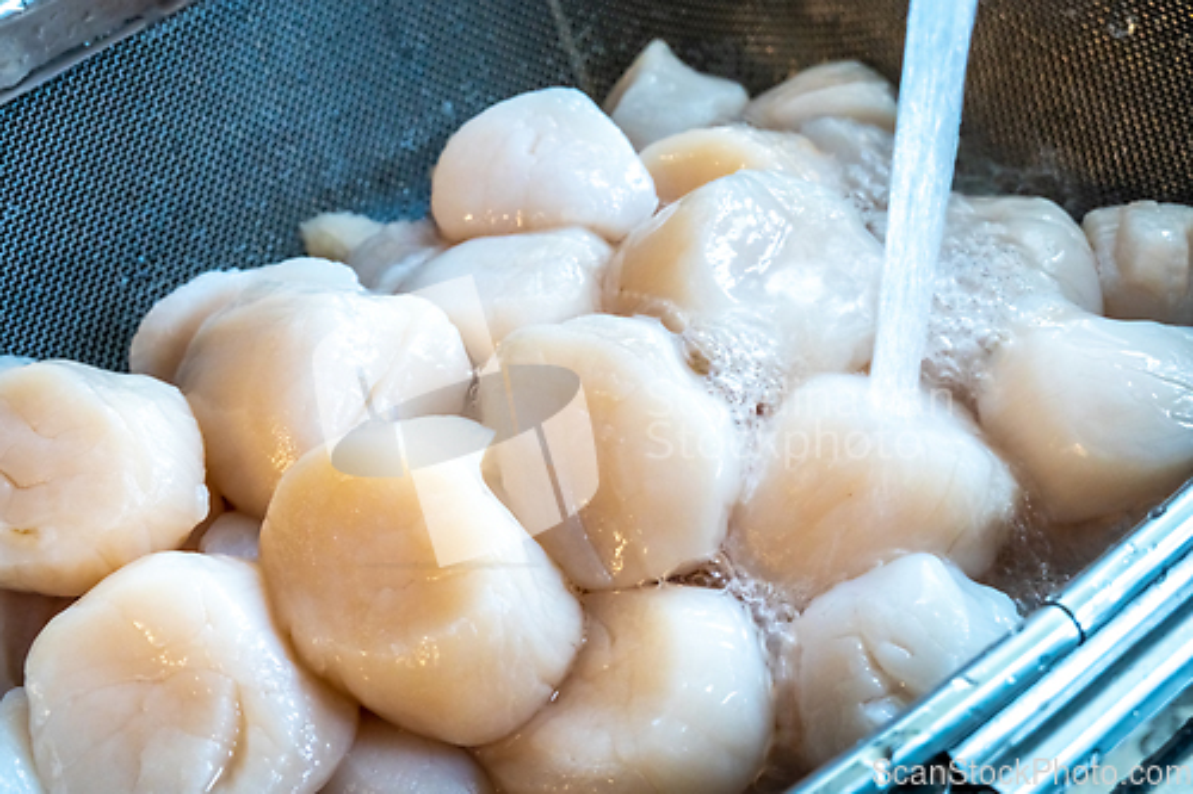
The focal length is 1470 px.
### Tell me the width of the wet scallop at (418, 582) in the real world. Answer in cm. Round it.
5

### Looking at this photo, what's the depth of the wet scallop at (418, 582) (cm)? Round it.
19

